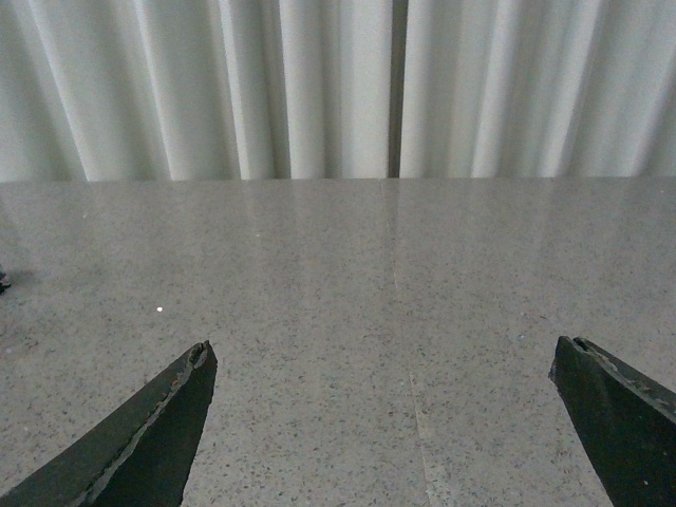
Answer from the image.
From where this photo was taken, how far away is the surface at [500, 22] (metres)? 0.573 m or so.
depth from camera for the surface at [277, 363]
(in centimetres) Estimated at 31.9 cm.
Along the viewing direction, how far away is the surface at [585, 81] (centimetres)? That's 61.4 cm.
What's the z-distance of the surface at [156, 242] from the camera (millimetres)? It's about 496 mm away.
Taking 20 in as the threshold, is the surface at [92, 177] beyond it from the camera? yes
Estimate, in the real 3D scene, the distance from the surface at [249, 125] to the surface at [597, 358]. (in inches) approx 25.2 in
